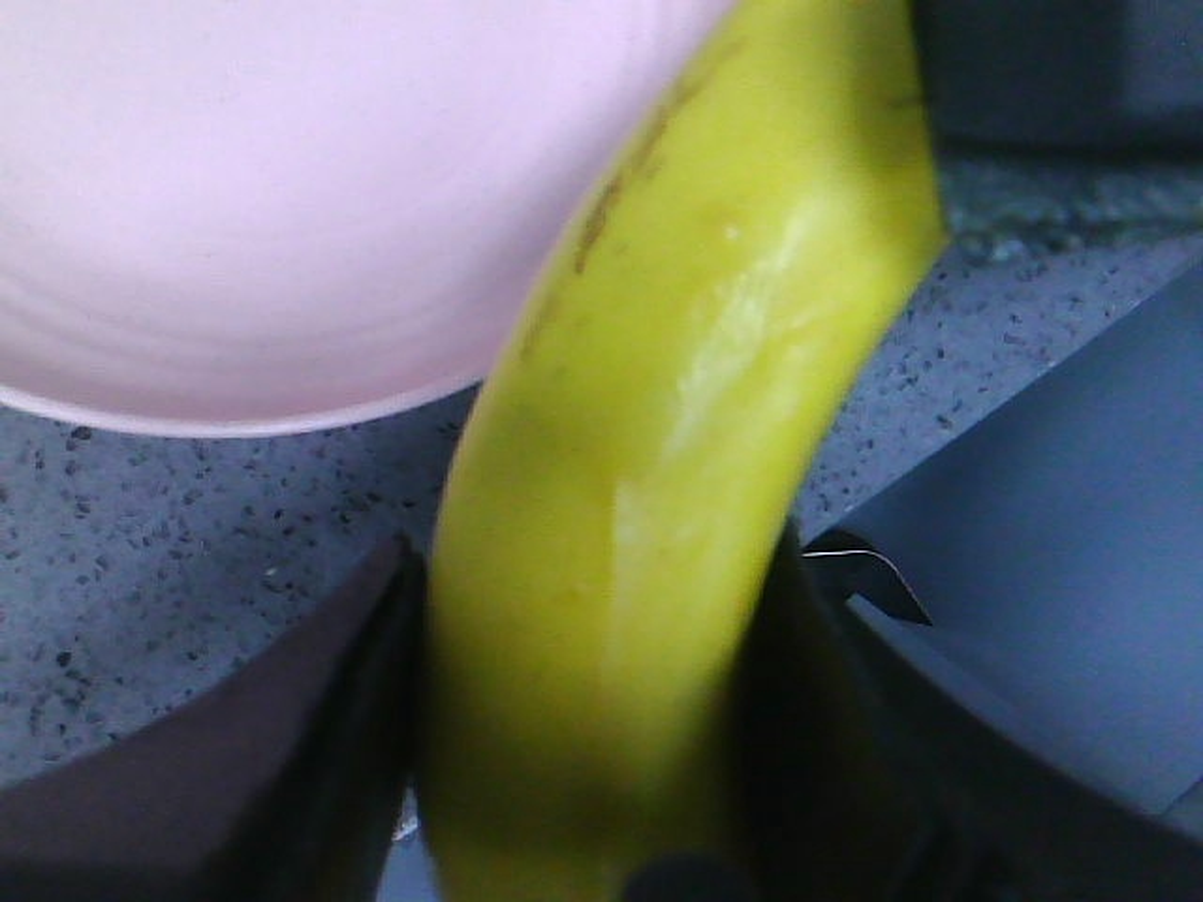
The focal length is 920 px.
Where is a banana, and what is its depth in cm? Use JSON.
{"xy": [707, 311], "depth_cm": 8.7}
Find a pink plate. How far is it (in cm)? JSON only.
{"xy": [282, 211], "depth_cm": 18.6}
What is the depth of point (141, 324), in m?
0.175
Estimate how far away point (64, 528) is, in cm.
17.4
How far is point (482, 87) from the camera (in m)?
0.196
